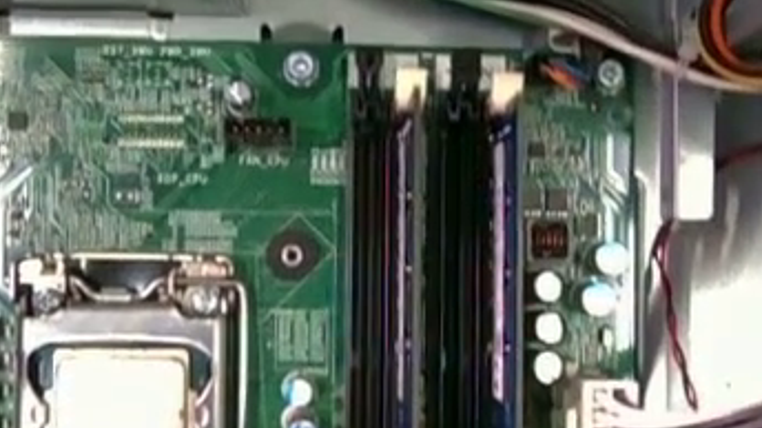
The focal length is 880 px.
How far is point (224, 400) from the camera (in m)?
0.199
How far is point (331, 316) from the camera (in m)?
0.203
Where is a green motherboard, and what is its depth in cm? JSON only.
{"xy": [160, 156], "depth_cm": 20.3}
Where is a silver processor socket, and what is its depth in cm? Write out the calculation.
Pixel: (125, 420)
Edge pixels: (18, 412), (244, 412)
Apparent size = 244 - 18 = 226 px
True size ~ 5.0 cm
Depth = focal length * true size / apparent size = 880 * 5.0 / 226 = 19.5 cm
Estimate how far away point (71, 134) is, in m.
0.202
